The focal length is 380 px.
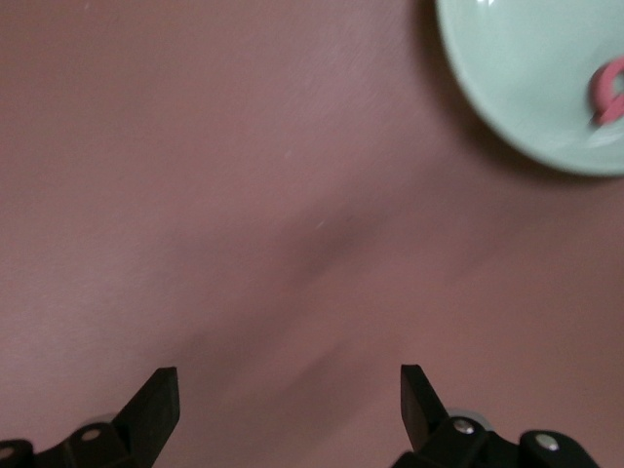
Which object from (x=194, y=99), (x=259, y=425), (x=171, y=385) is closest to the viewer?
(x=171, y=385)

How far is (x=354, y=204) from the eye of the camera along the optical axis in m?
0.23

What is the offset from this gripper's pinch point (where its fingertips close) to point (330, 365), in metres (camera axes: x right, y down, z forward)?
(0.021, 0.023, 0.077)

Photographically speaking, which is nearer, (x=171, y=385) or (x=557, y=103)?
(x=171, y=385)

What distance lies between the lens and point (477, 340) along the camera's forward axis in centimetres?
24.3

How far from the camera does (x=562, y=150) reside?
0.684ft

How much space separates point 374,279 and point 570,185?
0.436 ft

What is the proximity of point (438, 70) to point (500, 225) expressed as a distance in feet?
0.33

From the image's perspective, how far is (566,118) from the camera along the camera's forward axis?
0.714 ft

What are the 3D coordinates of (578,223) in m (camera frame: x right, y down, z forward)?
(0.165, -0.007, 0.233)

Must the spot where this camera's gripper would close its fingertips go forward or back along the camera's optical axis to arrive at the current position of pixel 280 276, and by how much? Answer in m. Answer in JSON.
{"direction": "forward", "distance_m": 0.067}

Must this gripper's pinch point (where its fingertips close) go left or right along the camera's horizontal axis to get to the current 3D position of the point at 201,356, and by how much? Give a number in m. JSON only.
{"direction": "left", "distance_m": 0.060}

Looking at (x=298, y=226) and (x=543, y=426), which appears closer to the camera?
(x=298, y=226)

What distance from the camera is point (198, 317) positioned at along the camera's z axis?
232 mm

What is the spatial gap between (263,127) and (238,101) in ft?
0.07

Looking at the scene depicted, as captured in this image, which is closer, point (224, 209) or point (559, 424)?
point (224, 209)

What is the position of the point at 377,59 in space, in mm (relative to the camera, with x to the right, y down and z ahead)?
(36, -100, 213)

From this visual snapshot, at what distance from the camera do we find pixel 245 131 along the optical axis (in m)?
0.22

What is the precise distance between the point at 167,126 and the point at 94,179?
5.3cm

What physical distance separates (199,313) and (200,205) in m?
0.07

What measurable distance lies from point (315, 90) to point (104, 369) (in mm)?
214

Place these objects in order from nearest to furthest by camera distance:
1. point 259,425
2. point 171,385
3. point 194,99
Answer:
point 171,385 → point 194,99 → point 259,425

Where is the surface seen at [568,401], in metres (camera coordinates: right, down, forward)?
(0.172, 0.112, 0.252)

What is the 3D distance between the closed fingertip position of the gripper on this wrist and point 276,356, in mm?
78

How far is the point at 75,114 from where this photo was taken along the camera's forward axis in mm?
211

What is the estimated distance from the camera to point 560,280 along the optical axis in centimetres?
23.9

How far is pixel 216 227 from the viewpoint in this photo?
0.736 feet
